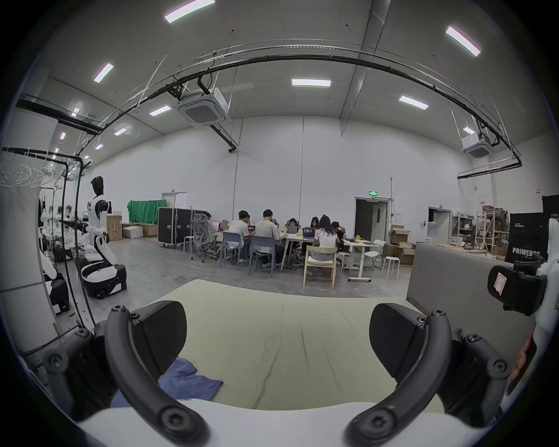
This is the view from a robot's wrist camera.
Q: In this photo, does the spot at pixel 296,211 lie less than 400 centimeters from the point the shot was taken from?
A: No.
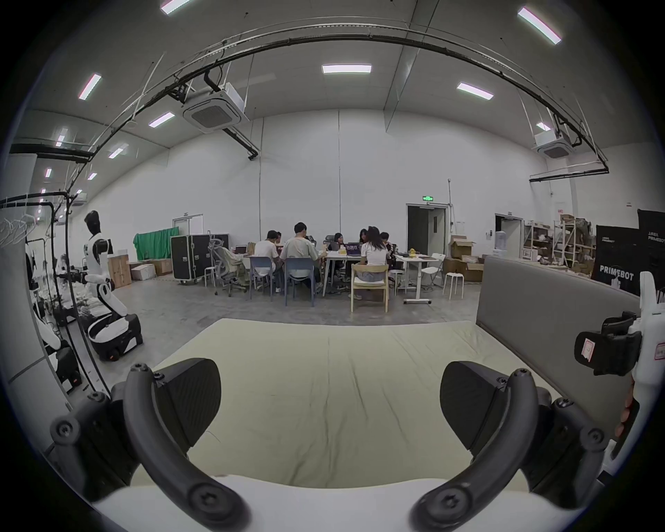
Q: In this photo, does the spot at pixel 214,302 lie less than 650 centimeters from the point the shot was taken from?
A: Yes.
